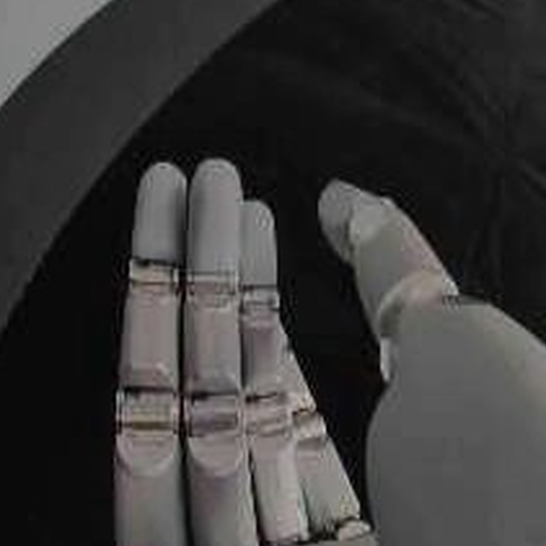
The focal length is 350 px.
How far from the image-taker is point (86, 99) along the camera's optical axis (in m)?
0.21

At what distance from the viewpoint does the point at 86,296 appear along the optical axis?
0.748 feet

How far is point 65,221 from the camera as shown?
0.24 meters

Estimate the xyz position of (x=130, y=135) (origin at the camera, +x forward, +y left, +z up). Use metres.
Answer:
(0.272, 0.117, 0.088)

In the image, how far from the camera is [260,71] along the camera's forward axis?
319 mm

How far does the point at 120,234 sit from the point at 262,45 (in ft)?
0.66

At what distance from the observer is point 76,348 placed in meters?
0.22

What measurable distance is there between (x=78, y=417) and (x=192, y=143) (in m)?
0.18

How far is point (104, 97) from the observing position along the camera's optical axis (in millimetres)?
227

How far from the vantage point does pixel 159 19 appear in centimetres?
23.2

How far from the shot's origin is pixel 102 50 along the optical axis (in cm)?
20.3

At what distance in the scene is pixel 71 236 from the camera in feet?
0.79

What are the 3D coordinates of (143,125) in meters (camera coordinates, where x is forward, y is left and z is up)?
(0.278, 0.109, 0.097)

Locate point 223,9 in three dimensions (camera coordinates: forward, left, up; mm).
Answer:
(289, 53, 188)
